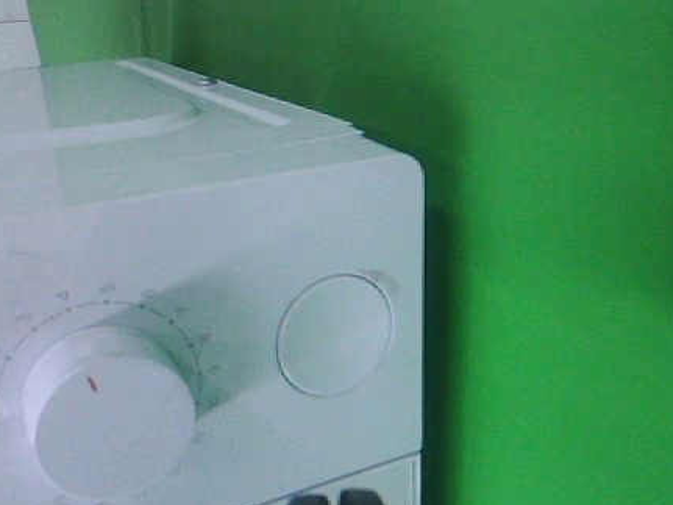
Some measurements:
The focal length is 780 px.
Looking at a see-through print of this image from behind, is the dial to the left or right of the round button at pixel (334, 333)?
right

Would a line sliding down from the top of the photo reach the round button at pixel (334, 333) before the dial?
yes

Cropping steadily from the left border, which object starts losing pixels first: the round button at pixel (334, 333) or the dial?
the dial

